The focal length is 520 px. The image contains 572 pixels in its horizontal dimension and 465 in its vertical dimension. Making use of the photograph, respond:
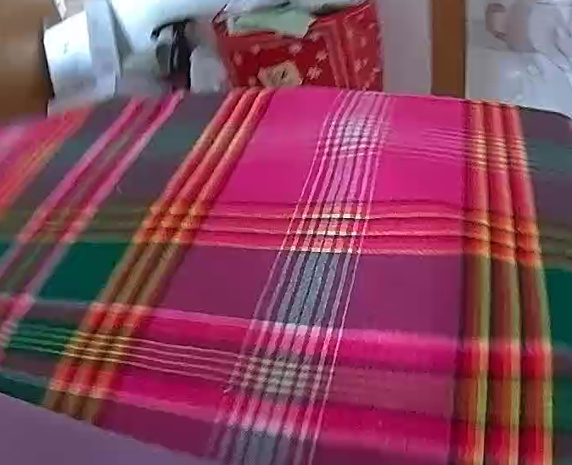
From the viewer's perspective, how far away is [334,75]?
95.9 cm

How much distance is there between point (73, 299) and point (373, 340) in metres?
0.12

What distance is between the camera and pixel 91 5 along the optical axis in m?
1.16

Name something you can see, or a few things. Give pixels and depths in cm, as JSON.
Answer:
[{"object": "red container", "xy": [310, 48], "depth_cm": 91.0}, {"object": "plaid blanket", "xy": [310, 269], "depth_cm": 19.3}]

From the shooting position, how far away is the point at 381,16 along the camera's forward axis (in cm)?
107.4

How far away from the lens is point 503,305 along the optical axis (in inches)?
6.42

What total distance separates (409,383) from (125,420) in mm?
92

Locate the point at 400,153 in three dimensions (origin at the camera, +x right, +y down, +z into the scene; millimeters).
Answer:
(53, -39, 242)

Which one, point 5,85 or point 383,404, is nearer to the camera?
point 383,404

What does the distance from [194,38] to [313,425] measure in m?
1.24

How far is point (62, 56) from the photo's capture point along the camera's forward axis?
46.89 inches

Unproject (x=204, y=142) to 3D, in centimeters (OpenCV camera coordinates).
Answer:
(-4.4, -5.0, 28.2)

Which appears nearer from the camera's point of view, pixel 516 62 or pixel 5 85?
pixel 5 85

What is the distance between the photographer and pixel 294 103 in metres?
0.30

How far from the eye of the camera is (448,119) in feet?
0.86

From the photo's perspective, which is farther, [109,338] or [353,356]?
[109,338]

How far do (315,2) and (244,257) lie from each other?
804 millimetres

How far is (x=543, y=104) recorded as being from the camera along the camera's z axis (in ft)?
4.33
